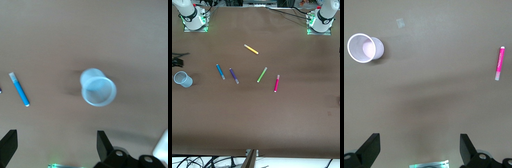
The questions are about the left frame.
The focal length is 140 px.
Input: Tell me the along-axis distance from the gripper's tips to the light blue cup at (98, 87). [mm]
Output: 301
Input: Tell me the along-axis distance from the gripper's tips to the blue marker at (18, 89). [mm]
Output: 307
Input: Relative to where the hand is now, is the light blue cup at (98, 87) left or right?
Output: right
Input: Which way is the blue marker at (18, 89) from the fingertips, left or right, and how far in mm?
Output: left 154
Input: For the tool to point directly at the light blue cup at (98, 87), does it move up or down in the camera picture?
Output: up
